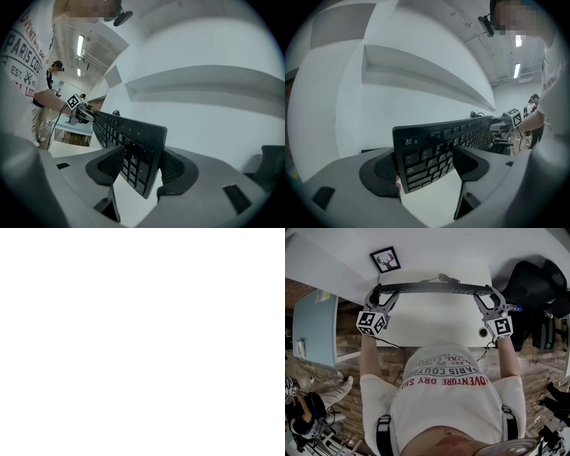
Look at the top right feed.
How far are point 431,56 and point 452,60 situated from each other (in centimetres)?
29.5

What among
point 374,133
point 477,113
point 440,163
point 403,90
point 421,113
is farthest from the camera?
point 477,113

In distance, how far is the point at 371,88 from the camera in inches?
12.39

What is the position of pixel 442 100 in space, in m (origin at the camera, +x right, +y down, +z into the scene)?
(0.142, -0.120, 0.623)

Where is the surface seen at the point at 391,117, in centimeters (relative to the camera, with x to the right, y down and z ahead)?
(-21.7, 2.6, 36.8)

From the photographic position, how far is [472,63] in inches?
40.11

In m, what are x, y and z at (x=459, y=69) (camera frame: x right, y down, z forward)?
(0.315, -0.450, 0.576)

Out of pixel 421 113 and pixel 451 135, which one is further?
pixel 421 113

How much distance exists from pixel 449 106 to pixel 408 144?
66.4 cm

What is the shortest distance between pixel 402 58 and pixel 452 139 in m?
0.474

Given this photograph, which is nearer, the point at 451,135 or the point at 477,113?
the point at 451,135

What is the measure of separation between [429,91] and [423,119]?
0.235 meters

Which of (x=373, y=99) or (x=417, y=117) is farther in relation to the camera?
(x=417, y=117)

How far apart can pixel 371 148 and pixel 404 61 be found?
55.0cm

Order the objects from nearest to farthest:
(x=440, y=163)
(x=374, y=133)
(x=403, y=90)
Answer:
(x=440, y=163), (x=374, y=133), (x=403, y=90)

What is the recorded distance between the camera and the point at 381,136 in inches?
12.76

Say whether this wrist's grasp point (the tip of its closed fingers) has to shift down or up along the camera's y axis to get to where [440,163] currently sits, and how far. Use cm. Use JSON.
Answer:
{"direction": "down", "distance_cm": 3.1}

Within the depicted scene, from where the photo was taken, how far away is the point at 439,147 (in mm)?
91

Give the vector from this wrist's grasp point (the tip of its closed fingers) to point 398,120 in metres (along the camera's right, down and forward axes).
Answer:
(-0.191, -0.013, 0.278)

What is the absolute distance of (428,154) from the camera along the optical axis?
82 mm

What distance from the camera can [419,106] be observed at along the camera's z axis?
480 mm

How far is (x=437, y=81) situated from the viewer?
605 millimetres

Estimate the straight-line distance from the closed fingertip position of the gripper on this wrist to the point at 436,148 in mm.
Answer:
22

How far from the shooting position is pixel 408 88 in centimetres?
44.6

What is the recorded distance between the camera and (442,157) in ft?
0.315

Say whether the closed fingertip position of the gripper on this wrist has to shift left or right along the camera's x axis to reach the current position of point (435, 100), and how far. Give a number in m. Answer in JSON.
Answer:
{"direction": "right", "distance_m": 0.060}

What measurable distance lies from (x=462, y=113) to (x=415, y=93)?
647mm
